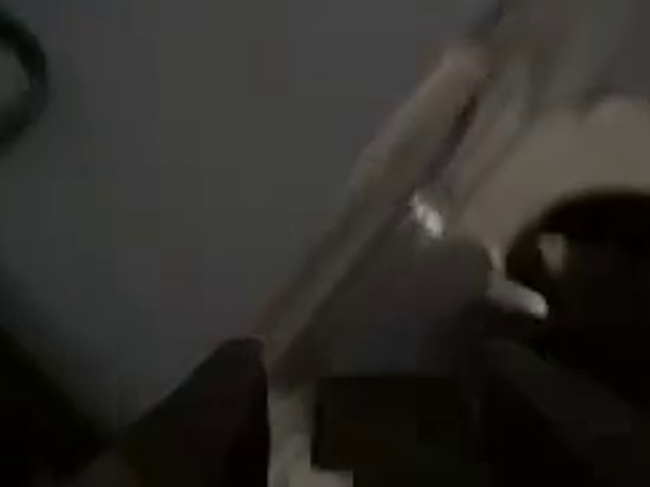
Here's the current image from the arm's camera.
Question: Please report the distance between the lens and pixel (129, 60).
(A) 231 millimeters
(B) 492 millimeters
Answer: A

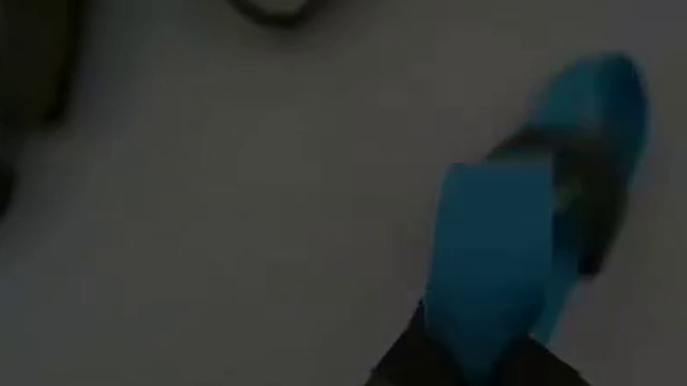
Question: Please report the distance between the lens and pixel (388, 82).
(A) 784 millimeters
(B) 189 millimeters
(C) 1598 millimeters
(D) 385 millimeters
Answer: B

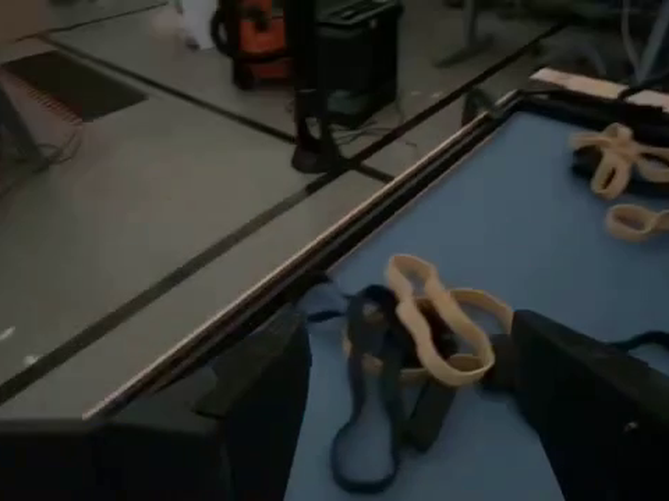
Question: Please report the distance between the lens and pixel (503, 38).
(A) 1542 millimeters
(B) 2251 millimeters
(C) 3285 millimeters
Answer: C

